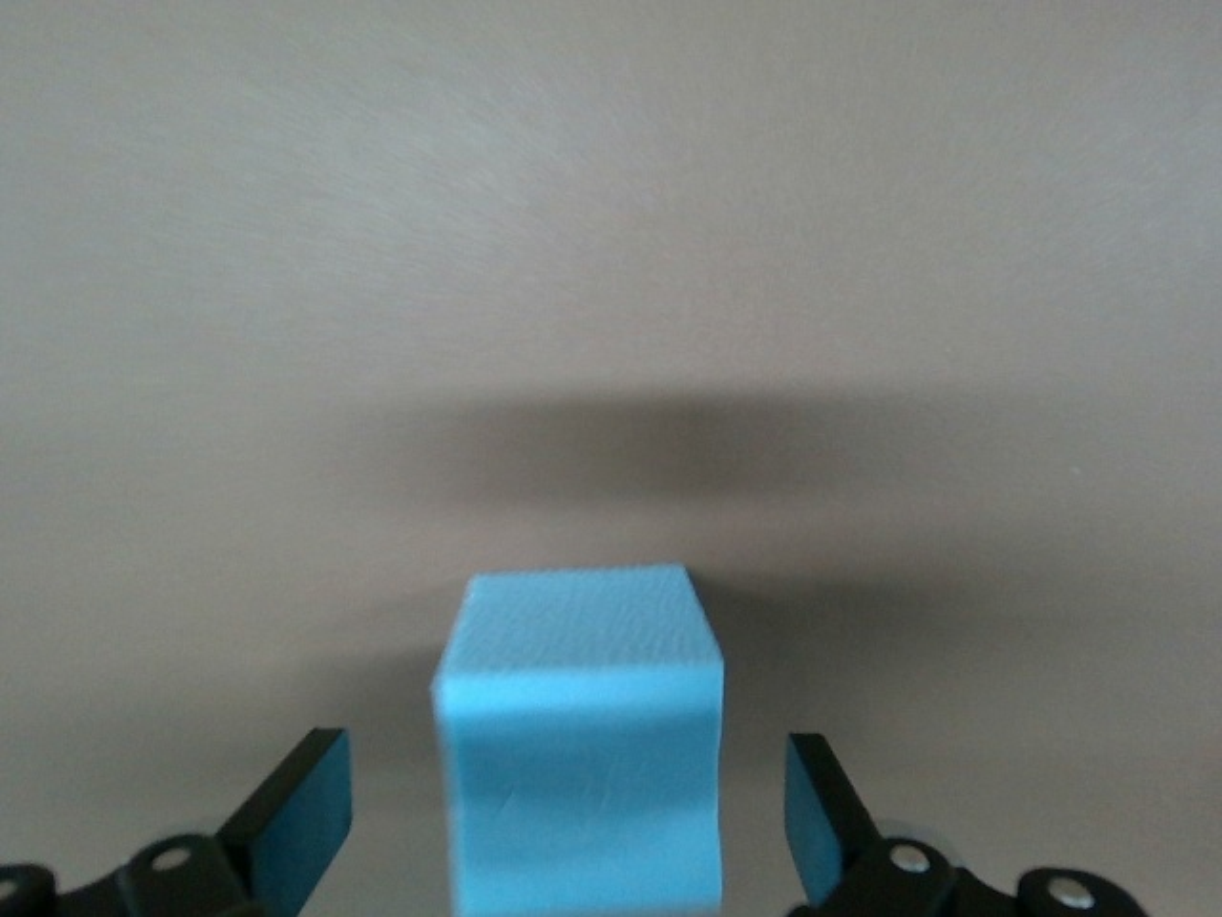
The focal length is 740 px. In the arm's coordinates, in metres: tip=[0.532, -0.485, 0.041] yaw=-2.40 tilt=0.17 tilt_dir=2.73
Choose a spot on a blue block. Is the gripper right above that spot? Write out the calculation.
Blue block: pixel (579, 757)
Where the gripper would land: (570, 746)
Gap right in the picture ≈ 0.002 m
Gap up in the picture ≈ 0.011 m
Picture right, in the arm's axes = (cos(yaw), sin(yaw)) = (cos(-2.40), sin(-2.40)) = (-0.737, -0.675)
Picture up, in the arm's axes = (-sin(yaw), cos(yaw)) = (0.675, -0.737)
Move = gap right · picture right + gap up · picture up = 0.002 · (-0.737, -0.675) + 0.011 · (0.675, -0.737) = (0.006, -0.009) m
New position = tip + move = (0.532, -0.485) + (0.006, -0.009) = (0.538, -0.494) m
Distance to move = √(0.006² + (-0.009)²) = 0.011 m
Lined up (within 0.02 m)? 0.011 < 0.02, so yes
